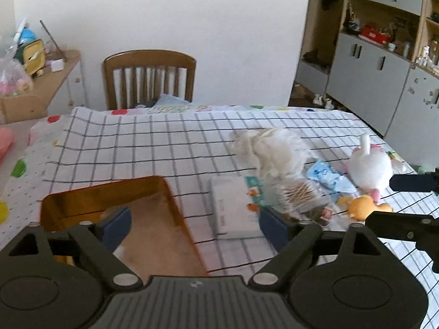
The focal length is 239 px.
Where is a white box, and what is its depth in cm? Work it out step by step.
Pixel: (231, 206)
Edges: (213, 207), (259, 206)
Size in pixels = sqrt((259 - 213)**2 + (207 - 206)**2) = 46 px
Actual size ~ 6.9 cm
Depth = focal length * actual size / size in pixels = 239 * 6.9 / 46 = 35.9 cm
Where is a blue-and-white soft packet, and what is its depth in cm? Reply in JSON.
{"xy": [327, 176], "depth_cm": 42.1}
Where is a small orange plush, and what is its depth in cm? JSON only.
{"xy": [360, 206], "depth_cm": 33.8}
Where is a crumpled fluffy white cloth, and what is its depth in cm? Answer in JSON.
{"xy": [275, 151], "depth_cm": 44.2}
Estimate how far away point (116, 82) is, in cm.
114.7
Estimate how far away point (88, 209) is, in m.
0.32
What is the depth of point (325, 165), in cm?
44.6
